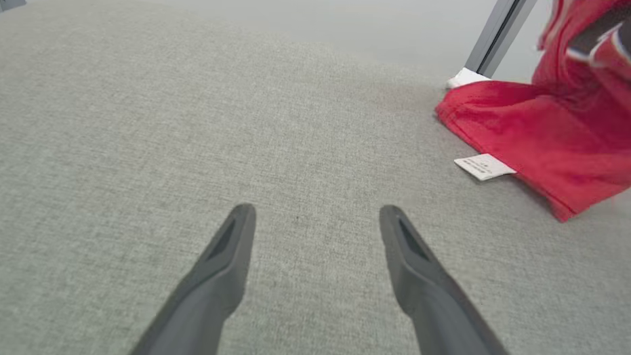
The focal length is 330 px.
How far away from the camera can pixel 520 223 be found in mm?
195

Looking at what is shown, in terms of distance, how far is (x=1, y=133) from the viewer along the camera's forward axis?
0.593 ft

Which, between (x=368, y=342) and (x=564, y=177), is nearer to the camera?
(x=368, y=342)

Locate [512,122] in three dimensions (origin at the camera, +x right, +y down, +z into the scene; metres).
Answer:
(0.147, -0.041, 0.242)

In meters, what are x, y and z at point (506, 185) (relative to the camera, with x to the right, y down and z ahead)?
(0.130, 0.005, 0.220)

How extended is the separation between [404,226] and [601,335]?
0.144 m

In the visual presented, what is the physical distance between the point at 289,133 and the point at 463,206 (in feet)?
0.390

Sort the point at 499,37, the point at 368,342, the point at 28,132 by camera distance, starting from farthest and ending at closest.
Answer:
the point at 499,37
the point at 28,132
the point at 368,342

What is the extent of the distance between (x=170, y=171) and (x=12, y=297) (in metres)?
0.083

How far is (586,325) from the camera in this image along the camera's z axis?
15.2cm

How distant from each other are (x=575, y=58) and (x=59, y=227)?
0.299m

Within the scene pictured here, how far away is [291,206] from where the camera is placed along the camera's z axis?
175mm

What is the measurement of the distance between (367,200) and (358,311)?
0.219ft

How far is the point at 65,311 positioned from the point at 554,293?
221 mm

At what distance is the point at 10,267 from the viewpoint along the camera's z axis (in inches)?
5.12

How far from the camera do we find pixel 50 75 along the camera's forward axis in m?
0.230

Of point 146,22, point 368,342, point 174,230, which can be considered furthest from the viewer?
point 146,22

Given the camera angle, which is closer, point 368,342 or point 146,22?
point 368,342

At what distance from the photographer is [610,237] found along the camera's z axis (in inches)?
7.94

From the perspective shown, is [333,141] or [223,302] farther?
[333,141]

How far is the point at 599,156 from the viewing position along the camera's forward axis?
207 millimetres

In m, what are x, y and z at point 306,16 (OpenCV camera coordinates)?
(-0.017, -0.319, 0.669)

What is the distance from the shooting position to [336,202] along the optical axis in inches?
7.18
